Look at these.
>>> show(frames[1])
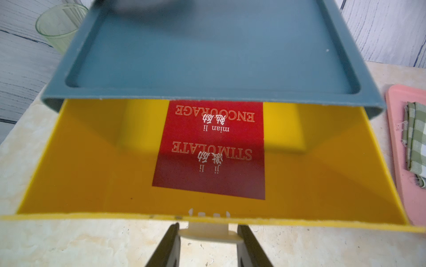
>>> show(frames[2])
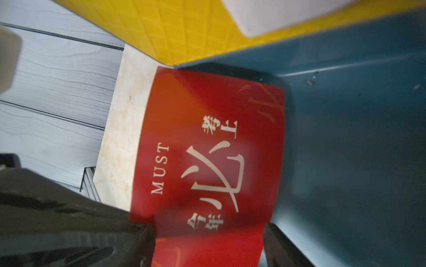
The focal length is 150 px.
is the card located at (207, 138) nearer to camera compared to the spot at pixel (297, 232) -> yes
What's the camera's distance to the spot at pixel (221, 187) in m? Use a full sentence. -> The spot at pixel (221, 187) sits 0.085 m from the camera.
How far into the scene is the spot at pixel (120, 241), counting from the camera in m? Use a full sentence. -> The z-distance from the camera to the spot at pixel (120, 241) is 0.077 m.
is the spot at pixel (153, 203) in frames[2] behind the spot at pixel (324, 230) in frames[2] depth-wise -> no
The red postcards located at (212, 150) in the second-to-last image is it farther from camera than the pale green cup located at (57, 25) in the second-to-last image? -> no
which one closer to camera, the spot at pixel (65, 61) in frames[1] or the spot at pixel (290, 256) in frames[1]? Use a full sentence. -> Of the spot at pixel (65, 61) in frames[1] and the spot at pixel (290, 256) in frames[1], the shallower in depth is the spot at pixel (65, 61) in frames[1].
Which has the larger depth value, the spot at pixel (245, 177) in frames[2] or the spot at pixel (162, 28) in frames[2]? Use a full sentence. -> Comparing the spot at pixel (162, 28) in frames[2] and the spot at pixel (245, 177) in frames[2], the more distant object is the spot at pixel (245, 177) in frames[2].
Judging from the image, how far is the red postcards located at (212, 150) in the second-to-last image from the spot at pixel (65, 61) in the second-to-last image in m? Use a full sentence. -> The distance from the red postcards located at (212, 150) in the second-to-last image to the spot at pixel (65, 61) in the second-to-last image is 0.112 m.
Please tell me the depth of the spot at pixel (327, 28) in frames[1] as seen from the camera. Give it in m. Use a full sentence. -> The spot at pixel (327, 28) in frames[1] has a depth from the camera of 0.106 m.
